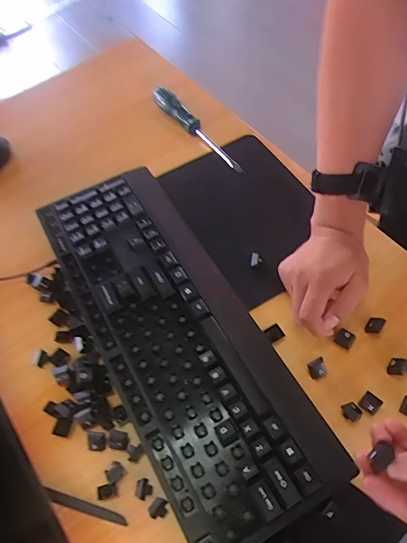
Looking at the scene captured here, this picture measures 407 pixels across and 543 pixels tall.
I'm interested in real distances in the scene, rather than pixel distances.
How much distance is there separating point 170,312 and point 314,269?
157mm

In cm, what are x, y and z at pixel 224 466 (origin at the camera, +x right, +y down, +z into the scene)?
(1.9, 17.1, 37.3)

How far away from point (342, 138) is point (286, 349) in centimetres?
21.3

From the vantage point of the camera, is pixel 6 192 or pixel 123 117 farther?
pixel 123 117

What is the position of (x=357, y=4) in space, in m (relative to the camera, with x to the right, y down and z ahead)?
(0.122, -0.211, 0.344)

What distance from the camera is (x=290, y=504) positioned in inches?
13.58

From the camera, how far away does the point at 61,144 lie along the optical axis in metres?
0.647

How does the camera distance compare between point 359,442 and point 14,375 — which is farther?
point 14,375

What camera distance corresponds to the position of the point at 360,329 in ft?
1.464

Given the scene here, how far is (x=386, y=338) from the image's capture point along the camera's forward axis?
0.434 m

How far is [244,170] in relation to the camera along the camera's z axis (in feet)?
1.892

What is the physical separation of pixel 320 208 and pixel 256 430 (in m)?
0.235

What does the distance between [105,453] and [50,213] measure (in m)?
0.298

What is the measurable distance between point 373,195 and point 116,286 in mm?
284

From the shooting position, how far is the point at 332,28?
0.358 metres

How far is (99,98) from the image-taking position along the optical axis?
67.5cm

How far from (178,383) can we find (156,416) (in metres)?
0.037

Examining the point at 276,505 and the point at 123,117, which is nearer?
the point at 276,505

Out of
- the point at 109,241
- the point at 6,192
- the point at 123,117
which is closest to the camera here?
the point at 109,241

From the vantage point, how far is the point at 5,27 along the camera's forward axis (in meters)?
1.961

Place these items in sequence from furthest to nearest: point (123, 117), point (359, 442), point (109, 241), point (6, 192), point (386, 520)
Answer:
1. point (123, 117)
2. point (6, 192)
3. point (109, 241)
4. point (359, 442)
5. point (386, 520)

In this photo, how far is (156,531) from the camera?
1.193 ft

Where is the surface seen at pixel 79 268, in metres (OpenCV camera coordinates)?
(-0.141, -0.003, 0.498)
